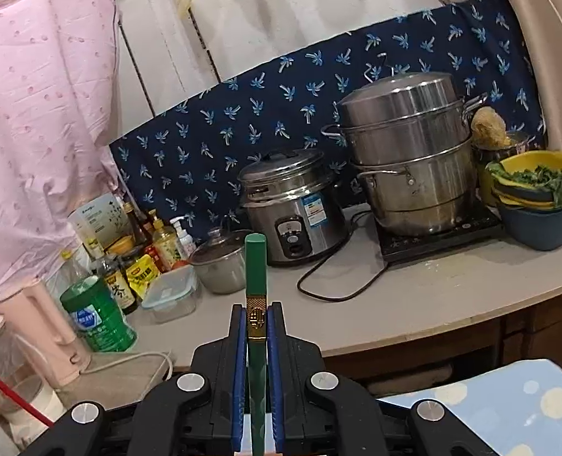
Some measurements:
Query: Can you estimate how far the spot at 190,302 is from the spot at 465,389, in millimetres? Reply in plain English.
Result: The real-world distance between the spot at 465,389 and the spot at 190,302 is approximately 641 millimetres.
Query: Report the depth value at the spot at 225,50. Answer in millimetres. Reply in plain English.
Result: From the lens, the spot at 225,50 is about 1030 millimetres away.
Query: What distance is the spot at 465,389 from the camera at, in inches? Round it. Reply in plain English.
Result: The spot at 465,389 sits 15 inches from the camera.
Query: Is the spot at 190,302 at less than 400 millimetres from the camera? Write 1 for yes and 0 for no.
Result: 0
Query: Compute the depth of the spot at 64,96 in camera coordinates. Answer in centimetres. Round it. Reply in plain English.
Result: The spot at 64,96 appears at a camera distance of 86 centimetres.
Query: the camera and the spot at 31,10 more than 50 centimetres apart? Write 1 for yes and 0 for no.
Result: 1
